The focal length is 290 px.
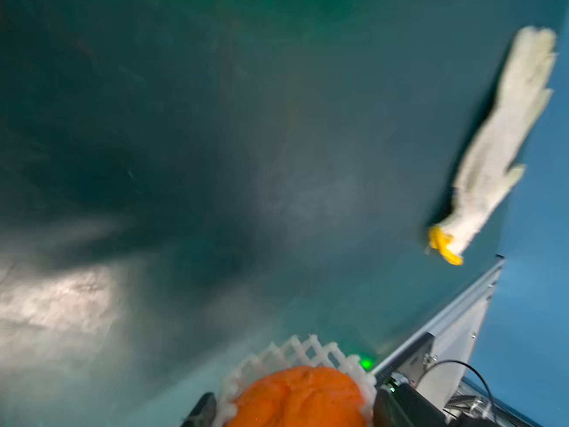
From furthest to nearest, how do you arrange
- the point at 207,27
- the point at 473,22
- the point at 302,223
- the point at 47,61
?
the point at 473,22
the point at 302,223
the point at 207,27
the point at 47,61

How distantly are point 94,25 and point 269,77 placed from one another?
0.063 meters

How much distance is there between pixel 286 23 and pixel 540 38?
0.874 feet

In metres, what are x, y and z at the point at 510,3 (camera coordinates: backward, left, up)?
(-0.224, -0.172, 0.149)

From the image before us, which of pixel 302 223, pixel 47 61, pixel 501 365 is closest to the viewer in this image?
pixel 47 61

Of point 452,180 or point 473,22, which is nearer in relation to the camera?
point 473,22

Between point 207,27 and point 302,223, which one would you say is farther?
point 302,223

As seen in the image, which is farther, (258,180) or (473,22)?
(473,22)

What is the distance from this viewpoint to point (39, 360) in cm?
11.3

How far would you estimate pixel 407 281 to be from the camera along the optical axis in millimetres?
283

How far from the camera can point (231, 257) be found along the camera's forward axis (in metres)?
0.151

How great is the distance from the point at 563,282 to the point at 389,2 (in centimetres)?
45.6

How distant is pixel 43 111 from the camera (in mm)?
93

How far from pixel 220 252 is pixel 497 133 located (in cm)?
26.6

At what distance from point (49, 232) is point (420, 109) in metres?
0.214

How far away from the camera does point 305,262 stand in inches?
7.31

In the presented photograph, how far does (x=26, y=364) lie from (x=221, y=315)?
7.9 centimetres

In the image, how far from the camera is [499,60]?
24.3 centimetres

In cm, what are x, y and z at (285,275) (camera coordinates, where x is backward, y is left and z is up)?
(-17.8, -0.1, -3.7)

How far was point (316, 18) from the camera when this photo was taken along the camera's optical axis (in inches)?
5.33

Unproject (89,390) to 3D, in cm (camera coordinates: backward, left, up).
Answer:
(-12.9, 8.7, -7.4)

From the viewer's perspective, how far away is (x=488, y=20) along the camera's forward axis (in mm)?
215

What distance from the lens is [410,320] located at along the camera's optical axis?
0.322m
